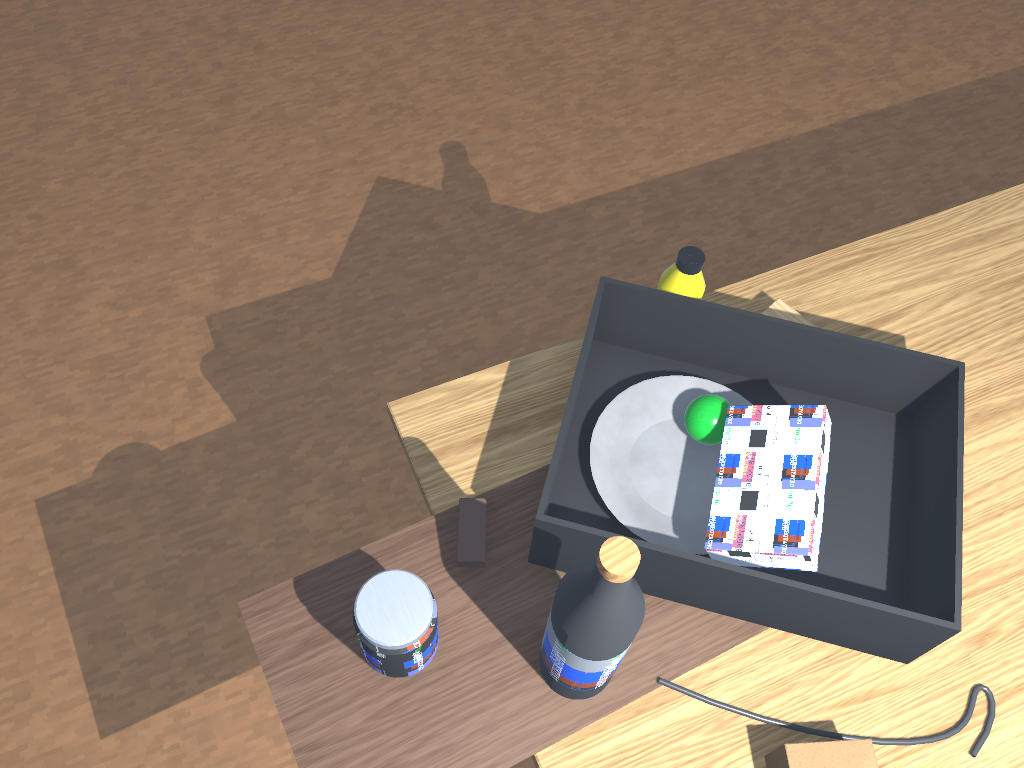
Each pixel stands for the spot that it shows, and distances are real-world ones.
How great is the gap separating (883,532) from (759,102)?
1.78 meters

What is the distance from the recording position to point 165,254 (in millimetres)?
2171

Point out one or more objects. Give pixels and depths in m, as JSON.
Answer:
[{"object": "block", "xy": [471, 532], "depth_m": 0.983}, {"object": "box", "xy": [770, 487], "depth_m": 0.935}]

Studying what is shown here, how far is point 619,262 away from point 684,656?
1397 millimetres

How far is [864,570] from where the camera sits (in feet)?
3.28

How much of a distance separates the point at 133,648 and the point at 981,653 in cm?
141.1

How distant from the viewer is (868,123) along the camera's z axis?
8.204 feet

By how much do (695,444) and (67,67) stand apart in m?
2.17

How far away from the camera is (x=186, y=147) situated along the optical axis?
234.4 centimetres

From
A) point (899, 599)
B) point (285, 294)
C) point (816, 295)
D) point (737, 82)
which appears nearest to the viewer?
point (899, 599)

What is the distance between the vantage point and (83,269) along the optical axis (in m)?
2.14

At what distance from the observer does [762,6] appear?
2.73m

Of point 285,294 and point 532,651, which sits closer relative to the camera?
point 532,651

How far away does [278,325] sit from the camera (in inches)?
82.11

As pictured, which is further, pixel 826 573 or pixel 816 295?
pixel 816 295

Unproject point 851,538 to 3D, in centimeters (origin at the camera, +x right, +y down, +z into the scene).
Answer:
(37.0, 16.8, 101.7)

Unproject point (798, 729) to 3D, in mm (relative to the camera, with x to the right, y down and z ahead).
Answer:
(279, 336, 909)

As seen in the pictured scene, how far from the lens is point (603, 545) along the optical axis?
68.3 cm
